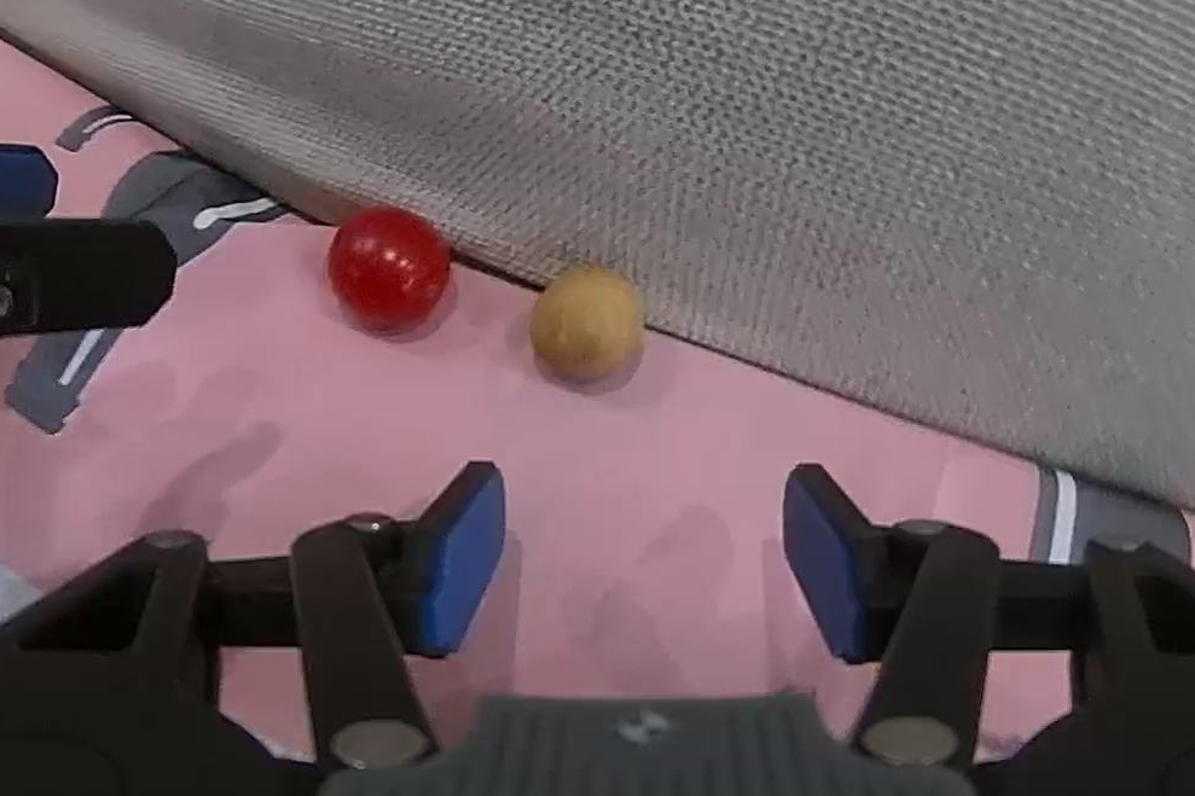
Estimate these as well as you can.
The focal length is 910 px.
- If a finger tracing straight across the picture must touch the small red round fruit seen at 387,266 before the small tan round fruit seen at 586,323, does it start from the left or right?
- left
- To push the small red round fruit seen at 387,266 toward the small tan round fruit seen at 586,323, should I put my hand on the left or right side of the small red round fruit seen at 387,266, as seen from the camera?
- left
